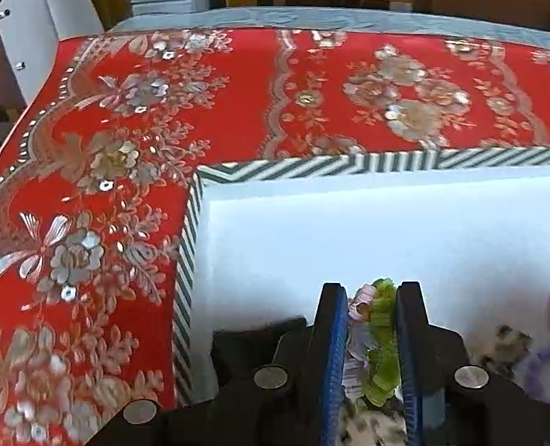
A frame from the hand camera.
**Please tell me the depth of the striped white tray near <393, 161> as seen from the camera. A rough figure will do.**
30cm

**Let me know the depth of the spot at <180, 281>. A rough figure will do.**
25cm

**Who's farther from the camera here, the spot at <395, 130> or the spot at <473, 220>?**
The spot at <395, 130>

**Which object, the spot at <333, 346> or the spot at <76, 131>, has more distance to the camera?**
The spot at <76, 131>

